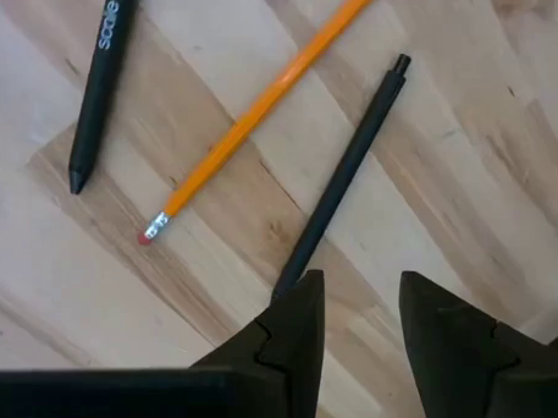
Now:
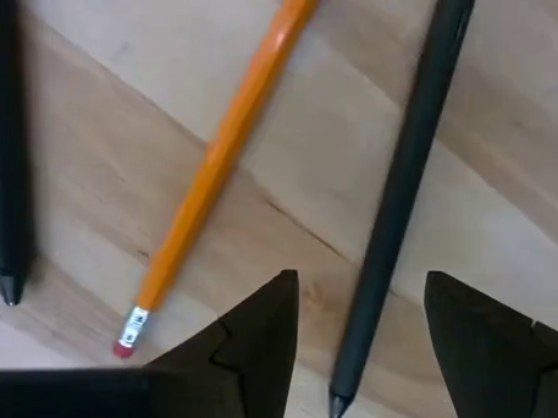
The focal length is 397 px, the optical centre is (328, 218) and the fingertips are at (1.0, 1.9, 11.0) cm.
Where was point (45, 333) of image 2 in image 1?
[86, 220]
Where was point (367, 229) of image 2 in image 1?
[316, 194]
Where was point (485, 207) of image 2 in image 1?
[389, 197]
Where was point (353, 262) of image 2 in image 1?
[304, 213]
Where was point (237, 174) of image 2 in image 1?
[246, 142]
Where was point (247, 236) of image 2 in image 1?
[243, 183]
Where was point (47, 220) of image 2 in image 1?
[111, 143]
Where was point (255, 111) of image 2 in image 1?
[268, 108]
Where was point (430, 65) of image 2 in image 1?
[375, 108]
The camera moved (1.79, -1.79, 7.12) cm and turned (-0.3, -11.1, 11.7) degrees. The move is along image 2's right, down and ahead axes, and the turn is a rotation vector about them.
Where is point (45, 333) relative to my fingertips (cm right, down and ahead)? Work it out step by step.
Same point in image 1: (86, 220)
Lens distortion: small
Without the rotation = (86, 220) rotated by (0.3, 11.1, -11.7) degrees = (186, 255)
Shift in x = 186 − 45 = 141 px
Pixels from centre = 186 − 328 = -142 px
Depth = (focal length × move right − pixels from centre × move ahead) / shift = (397 × 1.79 − (-142) × 7.12) / 141 = (710.63 − (-1011.04)) / 141 = 1721.67 / 141 = 12.2 cm
Right of the camera = (x − centre x) × depth / focal length = (45 − 328) × 12.2 / 397 = -8.7 cm
Down from the camera = (y − centre y) × depth / focal length = (333 − 218) × 12.2 / 397 = 3.5 cm
From the fingertips = (right, down, depth) − fingertips = (-8.7, 3.5, 12.2) − (1.0, 1.9, 11.0) = (-9.7, 1.6, 1.2) cm
If I closed now, would that point be between the fingertips? no
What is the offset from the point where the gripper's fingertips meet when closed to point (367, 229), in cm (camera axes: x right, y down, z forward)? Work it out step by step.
Same point in image 1: (316, 194)
Lens distortion: small
Without the rotation = (316, 194) rotated by (0.3, 11.1, -11.7) degrees = (388, 187)
Shift in y = 187 − 229 = -42 px
Pixels from centre = 187 − 218 = -31 px
Depth = (focal length × move down − pixels from centre × move ahead) / shift = (397 × (-1.79) − (-31) × 7.12) / (-42) = (-710.63 − (-220.72)) / (-42) = -489.91 / (-42) = 11.7 cm
Right of the camera = (x − centre x) × depth / focal length = (367 − 328) × 11.7 / 397 = 1.1 cm
Down from the camera = (y − centre y) × depth / focal length = (229 − 218) × 11.7 / 397 = 0.3 cm
From the fingertips = (right, down, depth) − fingertips = (1.1, 0.3, 11.7) − (1.0, 1.9, 11.0) = (0.1, -1.6, 0.7) cm
If I closed now, would that point be between the fingertips? maybe
